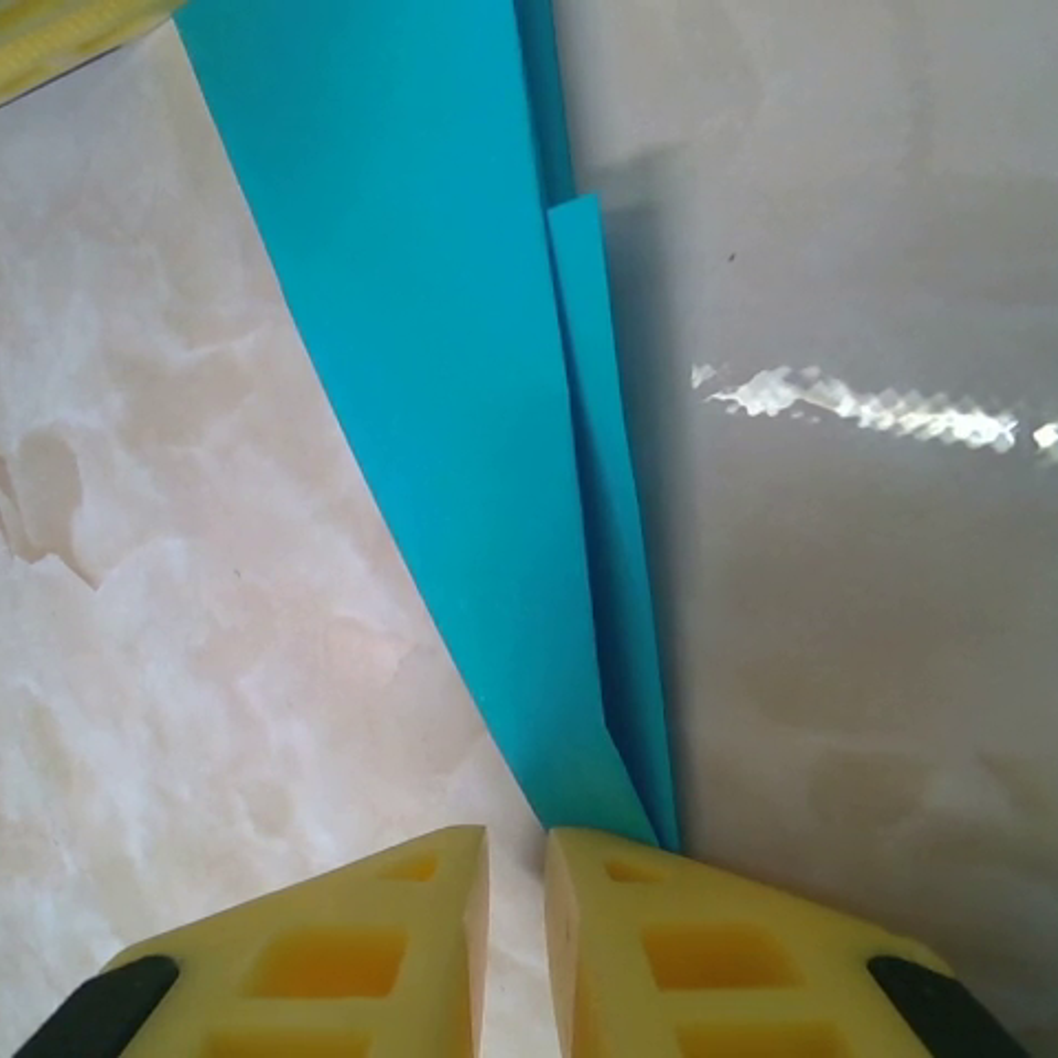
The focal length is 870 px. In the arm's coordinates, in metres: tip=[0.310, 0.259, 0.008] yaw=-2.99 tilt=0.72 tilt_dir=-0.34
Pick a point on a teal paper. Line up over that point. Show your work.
Teal paper: pixel (633, 688)
Going straight down, the gripper lands at: (544, 855)
Error right in the image ~ 0.013 m
Error up in the image ~ 0.022 m
Image right, in the arm's axes = (cos(yaw), sin(yaw)) = (cos(-2.99), sin(-2.99)) = (-0.989, -0.151)
Image up, in the arm's axes = (-sin(yaw), cos(yaw)) = (0.151, -0.989)
Move = error right * image right + error up * image up = 0.013 * (-0.989, -0.151) + 0.022 * (0.151, -0.989) = (-0.010, -0.024) m
Goal = tip + move = (0.310, 0.259) + (-0.010, -0.024) = (0.300, 0.235) m
Length of the move = sqrt((-0.010)**2 + (-0.024)**2) = 0.026 m
Lined up to begin with (within 0.02 m)? 0.026 >= 0.02, so no
